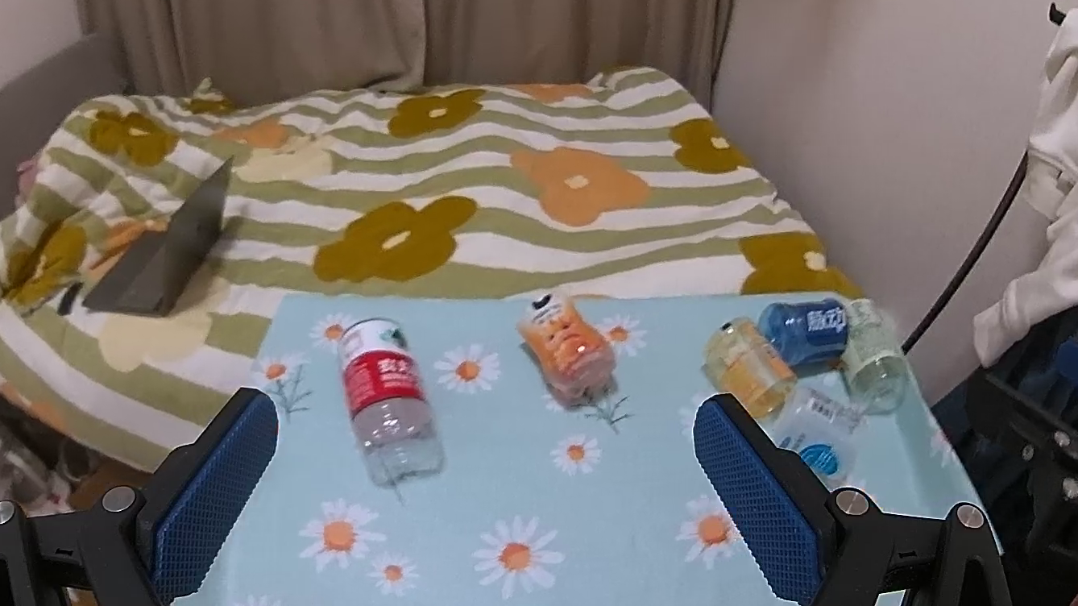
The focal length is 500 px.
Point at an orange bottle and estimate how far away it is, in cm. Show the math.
Pixel: (566, 354)
Edge pixels: (537, 364), (599, 331)
Size in pixels = sqrt((599 - 537)^2 + (364 - 331)^2) = 70 px
Real size: about 6.0 cm
Distance from the camera = focal length * real size / size in pixels = 500 * 6.0 / 70 = 42.9 cm
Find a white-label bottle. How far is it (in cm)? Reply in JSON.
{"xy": [818, 437], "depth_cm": 31.4}
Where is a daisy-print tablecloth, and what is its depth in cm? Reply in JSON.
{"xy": [516, 558], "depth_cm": 31.1}
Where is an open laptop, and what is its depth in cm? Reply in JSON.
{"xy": [170, 259], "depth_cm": 71.2}
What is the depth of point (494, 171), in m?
1.001
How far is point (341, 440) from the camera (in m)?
0.390
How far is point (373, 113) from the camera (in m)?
1.327
